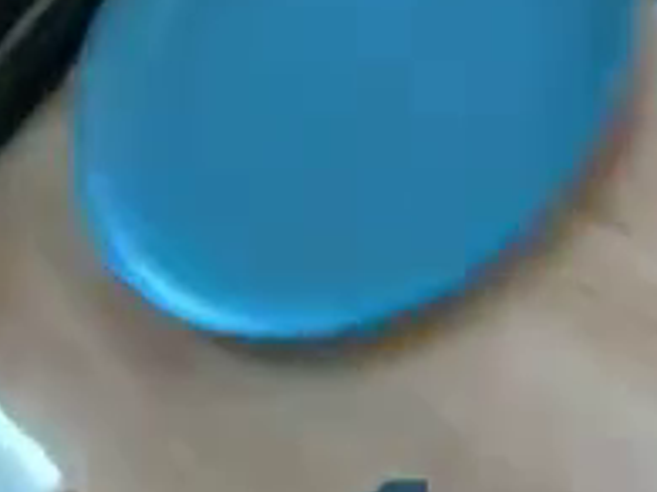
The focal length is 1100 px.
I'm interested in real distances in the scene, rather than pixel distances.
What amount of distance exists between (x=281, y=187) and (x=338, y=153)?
2.9cm

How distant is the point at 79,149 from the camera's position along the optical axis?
542 mm

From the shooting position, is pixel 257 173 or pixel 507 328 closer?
pixel 507 328

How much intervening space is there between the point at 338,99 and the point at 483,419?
0.538 ft

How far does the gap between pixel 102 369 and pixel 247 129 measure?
0.124 metres

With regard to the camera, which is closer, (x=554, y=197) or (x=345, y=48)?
(x=554, y=197)

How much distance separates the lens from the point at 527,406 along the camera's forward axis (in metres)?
0.389

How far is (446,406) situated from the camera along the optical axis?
0.405 meters

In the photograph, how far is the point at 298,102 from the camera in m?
0.497

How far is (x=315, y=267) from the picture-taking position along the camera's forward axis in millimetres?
452

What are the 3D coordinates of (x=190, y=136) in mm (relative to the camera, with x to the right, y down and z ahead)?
(-61, -49, 518)

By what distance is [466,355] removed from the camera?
1.343 feet

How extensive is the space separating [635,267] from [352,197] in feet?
0.411

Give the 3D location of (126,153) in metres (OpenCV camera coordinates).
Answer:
(-0.092, -0.042, 0.531)

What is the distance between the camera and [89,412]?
486 millimetres

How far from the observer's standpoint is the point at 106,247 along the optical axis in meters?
0.506

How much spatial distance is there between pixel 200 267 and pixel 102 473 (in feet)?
0.316

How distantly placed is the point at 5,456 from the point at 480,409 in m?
0.213

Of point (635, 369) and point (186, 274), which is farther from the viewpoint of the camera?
point (186, 274)

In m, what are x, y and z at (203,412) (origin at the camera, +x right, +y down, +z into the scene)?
(-0.050, 0.069, 0.457)

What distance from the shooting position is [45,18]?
598 mm
